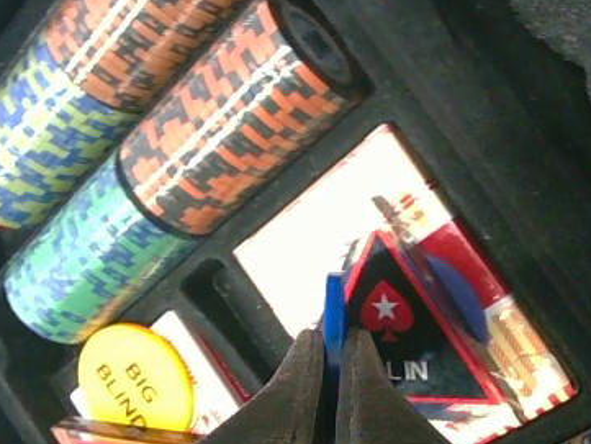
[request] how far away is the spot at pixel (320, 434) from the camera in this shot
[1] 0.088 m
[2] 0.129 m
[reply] 1
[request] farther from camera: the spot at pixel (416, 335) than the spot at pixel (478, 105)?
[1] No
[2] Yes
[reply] 2
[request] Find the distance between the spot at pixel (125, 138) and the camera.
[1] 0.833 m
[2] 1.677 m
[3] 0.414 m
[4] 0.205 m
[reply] 4
